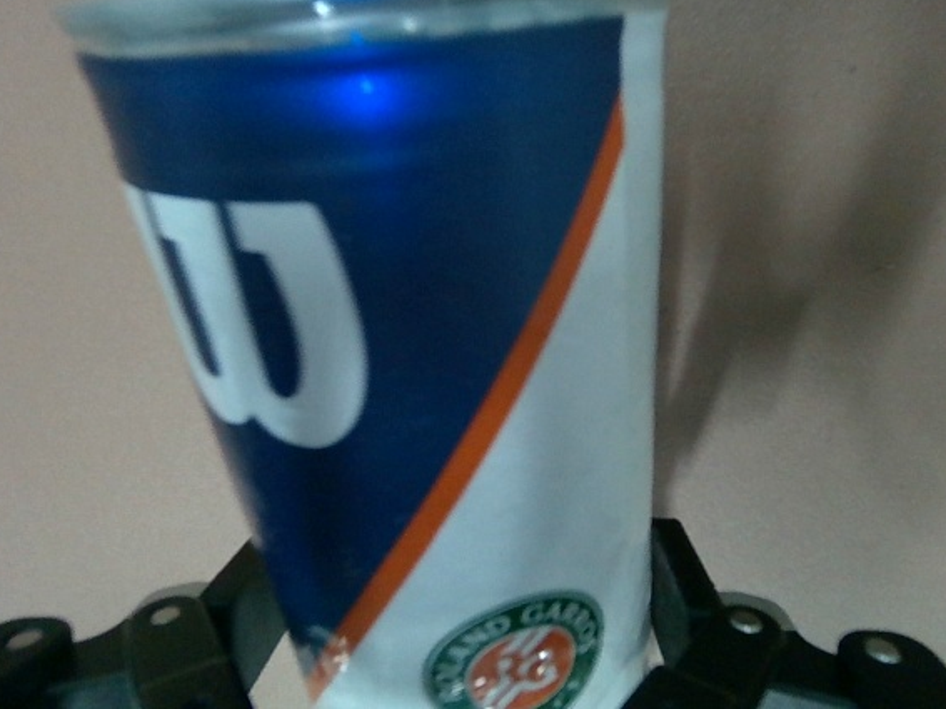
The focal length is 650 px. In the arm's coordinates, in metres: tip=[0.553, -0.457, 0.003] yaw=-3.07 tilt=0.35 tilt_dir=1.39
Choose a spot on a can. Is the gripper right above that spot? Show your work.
Can: pixel (396, 327)
Spot straight below the gripper: (482, 519)
Gap right in the image: about 0.005 m (as if seen from straight overhead; perspective puts the point's pixel left of the landing spot)
Gap up in the image: about 0.095 m
Image right, in the arm's axes = (cos(yaw), sin(yaw)) = (cos(-3.07), sin(-3.07)) = (-0.997, -0.072)
Image up, in the arm's axes = (-sin(yaw), cos(yaw)) = (0.072, -0.997)
Move = gap right * image right + gap up * image up = 0.005 * (-0.997, -0.072) + 0.095 * (0.072, -0.997) = (0.002, -0.095) m
Target = tip + move = (0.553, -0.457) + (0.002, -0.095) = (0.555, -0.552) m
Length of the move = sqrt(0.002^2 + (-0.095)^2) = 0.095 m
Lined up (within 0.02 m)? 0.095 >= 0.02, so no
